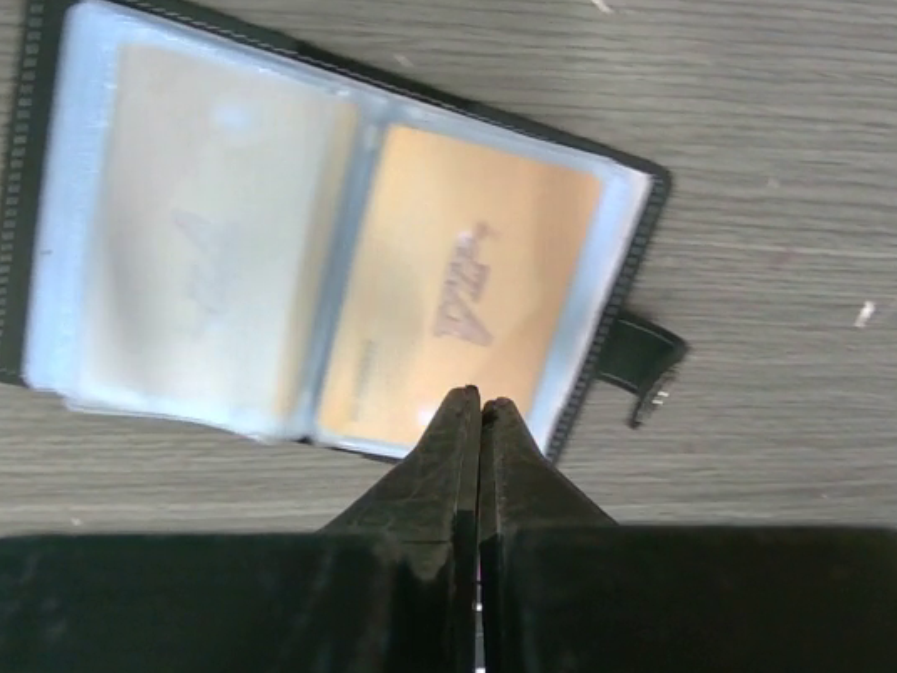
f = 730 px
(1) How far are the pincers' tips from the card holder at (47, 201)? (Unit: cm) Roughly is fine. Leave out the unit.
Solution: 12
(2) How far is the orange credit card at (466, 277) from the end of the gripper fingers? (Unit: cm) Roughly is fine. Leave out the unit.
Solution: 5
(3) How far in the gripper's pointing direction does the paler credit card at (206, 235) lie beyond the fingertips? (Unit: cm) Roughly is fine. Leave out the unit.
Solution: 5
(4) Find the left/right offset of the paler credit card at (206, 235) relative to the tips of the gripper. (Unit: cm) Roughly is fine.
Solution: left: 7
